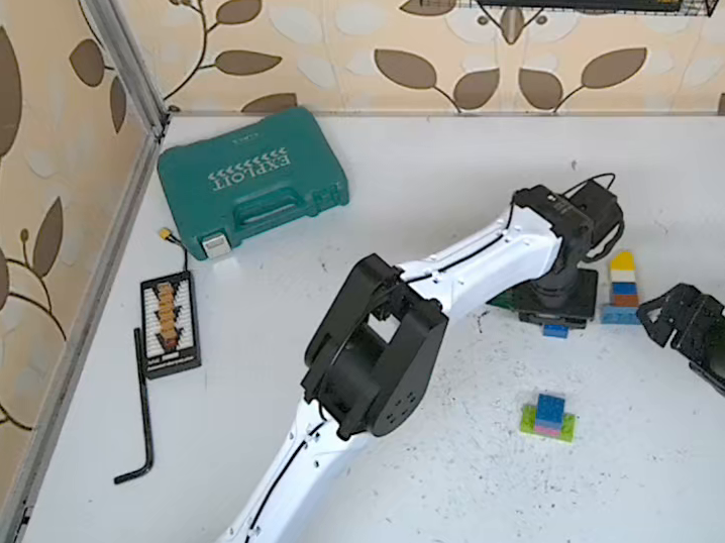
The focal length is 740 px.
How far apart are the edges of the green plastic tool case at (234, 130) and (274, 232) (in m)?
0.180
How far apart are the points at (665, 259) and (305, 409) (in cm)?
61.3
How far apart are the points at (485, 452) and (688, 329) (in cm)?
30.8
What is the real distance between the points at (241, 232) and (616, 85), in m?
0.636
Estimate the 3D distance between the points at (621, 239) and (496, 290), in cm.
22.8
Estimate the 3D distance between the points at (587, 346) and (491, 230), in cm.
34.9
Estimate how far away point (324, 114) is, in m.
1.259
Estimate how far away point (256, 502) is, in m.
0.640
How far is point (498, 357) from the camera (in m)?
0.960
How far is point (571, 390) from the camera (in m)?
0.933
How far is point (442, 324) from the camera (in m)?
0.585
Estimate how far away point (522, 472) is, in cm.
87.0
